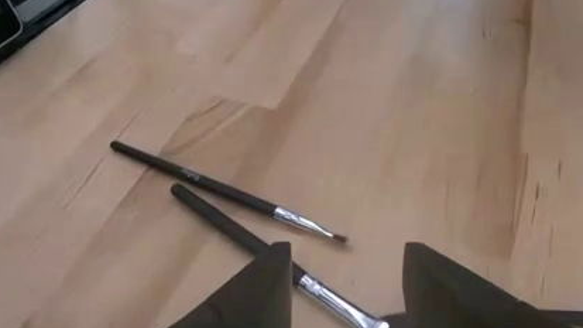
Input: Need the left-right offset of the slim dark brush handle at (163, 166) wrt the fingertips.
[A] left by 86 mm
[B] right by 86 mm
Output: A
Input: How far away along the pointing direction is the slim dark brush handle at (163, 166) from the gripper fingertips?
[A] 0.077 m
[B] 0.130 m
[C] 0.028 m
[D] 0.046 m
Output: B
